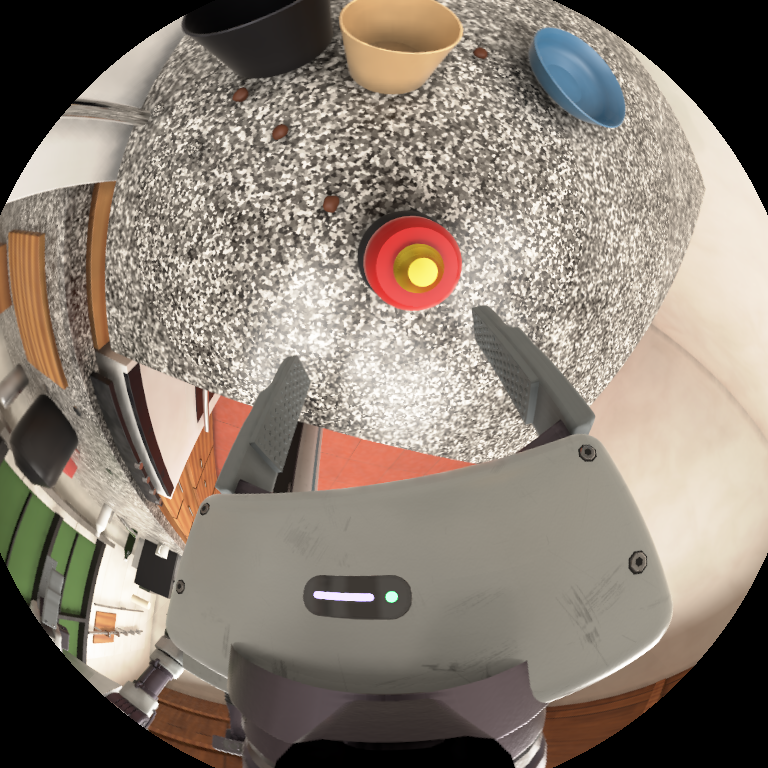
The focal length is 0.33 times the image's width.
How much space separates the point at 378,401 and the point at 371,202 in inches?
10.29

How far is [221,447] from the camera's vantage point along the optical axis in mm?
1724

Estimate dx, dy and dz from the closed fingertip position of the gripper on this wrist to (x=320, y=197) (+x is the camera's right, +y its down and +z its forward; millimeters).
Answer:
(-64, -165, 55)

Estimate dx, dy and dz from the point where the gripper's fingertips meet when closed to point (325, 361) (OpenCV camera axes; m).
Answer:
(-0.076, -0.007, 0.174)

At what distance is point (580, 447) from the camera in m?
0.04

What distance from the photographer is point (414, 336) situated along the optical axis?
308 millimetres

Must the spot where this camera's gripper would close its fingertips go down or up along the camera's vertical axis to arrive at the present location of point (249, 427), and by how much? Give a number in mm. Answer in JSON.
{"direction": "down", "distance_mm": 41}

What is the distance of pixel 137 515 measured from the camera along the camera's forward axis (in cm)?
71.1

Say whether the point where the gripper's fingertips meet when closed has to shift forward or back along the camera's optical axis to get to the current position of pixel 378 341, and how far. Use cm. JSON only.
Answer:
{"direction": "forward", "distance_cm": 16.4}

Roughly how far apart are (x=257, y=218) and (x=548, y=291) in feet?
1.21

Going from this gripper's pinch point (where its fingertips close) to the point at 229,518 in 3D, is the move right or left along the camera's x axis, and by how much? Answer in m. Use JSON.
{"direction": "left", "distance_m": 0.039}

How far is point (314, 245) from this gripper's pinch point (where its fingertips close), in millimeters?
167

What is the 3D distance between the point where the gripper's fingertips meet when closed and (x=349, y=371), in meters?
0.19

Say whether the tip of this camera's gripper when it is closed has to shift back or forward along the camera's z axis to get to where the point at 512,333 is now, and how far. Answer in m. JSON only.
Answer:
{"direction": "back", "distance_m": 0.047}

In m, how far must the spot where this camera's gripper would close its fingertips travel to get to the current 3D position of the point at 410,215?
0.16

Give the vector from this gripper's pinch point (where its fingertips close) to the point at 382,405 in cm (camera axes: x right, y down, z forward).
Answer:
(-0.3, 5.4, 22.8)

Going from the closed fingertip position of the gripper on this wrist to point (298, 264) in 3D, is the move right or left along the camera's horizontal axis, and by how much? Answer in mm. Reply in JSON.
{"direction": "left", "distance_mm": 93}

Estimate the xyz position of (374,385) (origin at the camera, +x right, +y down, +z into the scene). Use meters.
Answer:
(-0.013, 0.002, 0.349)

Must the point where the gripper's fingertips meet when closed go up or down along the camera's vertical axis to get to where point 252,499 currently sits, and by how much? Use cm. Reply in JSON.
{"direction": "down", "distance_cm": 5.1}

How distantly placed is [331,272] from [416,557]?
0.27 metres
